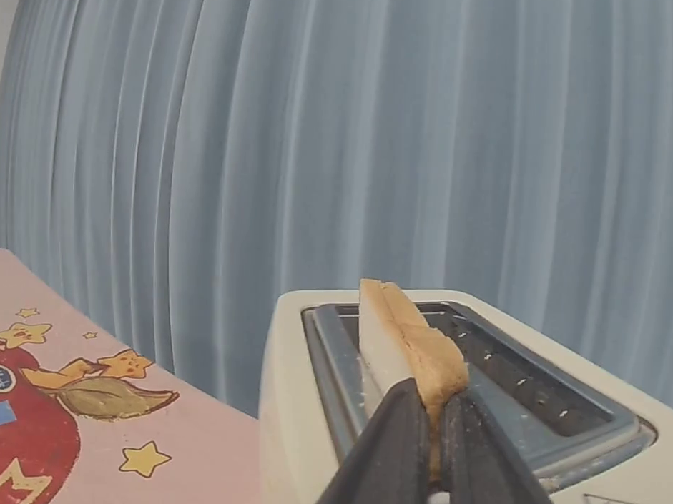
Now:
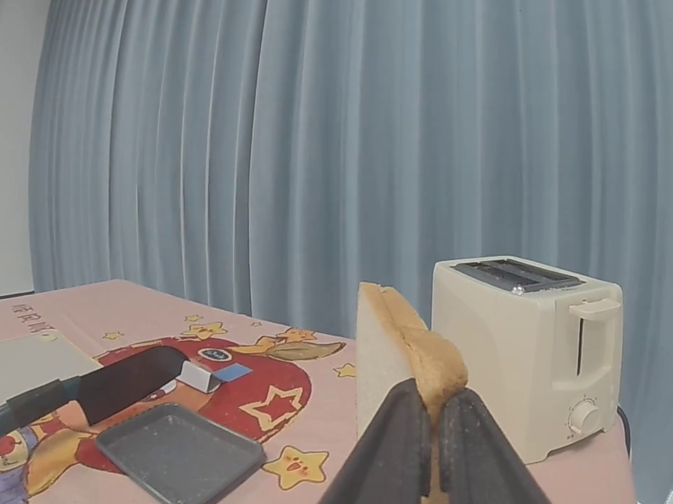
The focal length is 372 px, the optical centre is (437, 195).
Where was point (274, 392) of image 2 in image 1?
[11, 472]
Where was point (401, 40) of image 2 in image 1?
out of view
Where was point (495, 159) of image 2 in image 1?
[473, 133]
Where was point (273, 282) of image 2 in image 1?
[195, 270]
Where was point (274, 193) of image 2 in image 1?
[201, 163]
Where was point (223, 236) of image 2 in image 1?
[148, 212]
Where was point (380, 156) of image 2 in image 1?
[324, 122]
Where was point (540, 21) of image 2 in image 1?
out of view
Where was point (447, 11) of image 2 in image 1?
out of view
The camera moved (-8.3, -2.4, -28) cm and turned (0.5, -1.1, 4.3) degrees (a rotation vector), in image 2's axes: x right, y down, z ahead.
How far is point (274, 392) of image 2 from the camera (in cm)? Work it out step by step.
In image 1: (11, 472)
Lens distortion: too large to triangulate
Depth ≈ 41.0 cm
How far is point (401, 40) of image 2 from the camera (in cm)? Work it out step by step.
In image 1: out of view, so can't triangulate
Depth ≈ 110.3 cm
